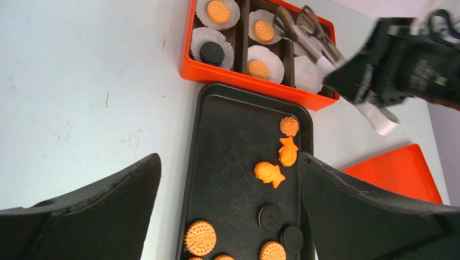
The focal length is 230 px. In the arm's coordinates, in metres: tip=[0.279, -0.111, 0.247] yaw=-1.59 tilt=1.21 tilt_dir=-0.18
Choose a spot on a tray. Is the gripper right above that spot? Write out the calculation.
Tray: at (237, 134)
Where the gripper would land: (169, 185)
Error right in the picture ≈ 0.113 m
Error up in the picture ≈ 0.093 m
Picture right, in the arm's axes = (cos(yaw), sin(yaw)) = (cos(-1.59), sin(-1.59)) = (-0.019, -1.000)
Picture up, in the arm's axes = (-sin(yaw), cos(yaw)) = (1.000, -0.019)
Move = error right * picture right + error up * picture up = 0.113 * (-0.019, -1.000) + 0.093 * (1.000, -0.019) = (0.091, -0.115) m
Goal = tip + move = (0.279, -0.111) + (0.091, -0.115) = (0.370, -0.226) m
Distance to move = sqrt(0.091^2 + (-0.115)^2) = 0.147 m
Lined up (within 0.02 m)? 0.147 >= 0.02, so no
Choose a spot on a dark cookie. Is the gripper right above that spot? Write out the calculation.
Dark cookie: at (270, 214)
Where the gripper would land: (169, 185)
Error right in the picture ≈ 0.176 m
Error up in the picture ≈ -0.046 m
Picture right, in the arm's axes = (cos(yaw), sin(yaw)) = (cos(-1.59), sin(-1.59)) = (-0.019, -1.000)
Picture up, in the arm's axes = (-sin(yaw), cos(yaw)) = (1.000, -0.019)
Move = error right * picture right + error up * picture up = 0.176 * (-0.019, -1.000) + (-0.046) * (1.000, -0.019) = (-0.049, -0.175) m
Goal = tip + move = (0.279, -0.111) + (-0.049, -0.175) = (0.230, -0.286) m
Distance to move = sqrt((-0.049)^2 + (-0.175)^2) = 0.182 m
Lined up (within 0.02 m)? 0.182 >= 0.02, so no
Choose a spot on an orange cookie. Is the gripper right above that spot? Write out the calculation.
Orange cookie: at (200, 235)
Where the gripper would land: (169, 185)
Error right in the picture ≈ 0.048 m
Error up in the picture ≈ -0.073 m
Picture right, in the arm's axes = (cos(yaw), sin(yaw)) = (cos(-1.59), sin(-1.59)) = (-0.019, -1.000)
Picture up, in the arm's axes = (-sin(yaw), cos(yaw)) = (1.000, -0.019)
Move = error right * picture right + error up * picture up = 0.048 * (-0.019, -1.000) + (-0.073) * (1.000, -0.019) = (-0.074, -0.047) m
Goal = tip + move = (0.279, -0.111) + (-0.074, -0.047) = (0.205, -0.158) m
Distance to move = sqrt((-0.074)^2 + (-0.047)^2) = 0.088 m
Lined up (within 0.02 m)? 0.088 >= 0.02, so no
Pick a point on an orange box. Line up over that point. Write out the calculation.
Orange box: at (198, 71)
Where the gripper would land: (169, 185)
Error right in the picture ≈ 0.027 m
Error up in the picture ≈ 0.180 m
Picture right, in the arm's axes = (cos(yaw), sin(yaw)) = (cos(-1.59), sin(-1.59)) = (-0.019, -1.000)
Picture up, in the arm's axes = (-sin(yaw), cos(yaw)) = (1.000, -0.019)
Move = error right * picture right + error up * picture up = 0.027 * (-0.019, -1.000) + 0.180 * (1.000, -0.019) = (0.179, -0.030) m
Goal = tip + move = (0.279, -0.111) + (0.179, -0.030) = (0.458, -0.141) m
Distance to move = sqrt(0.179^2 + (-0.030)^2) = 0.181 m
Lined up before the move (within 0.02 m)? 0.181 >= 0.02, so no
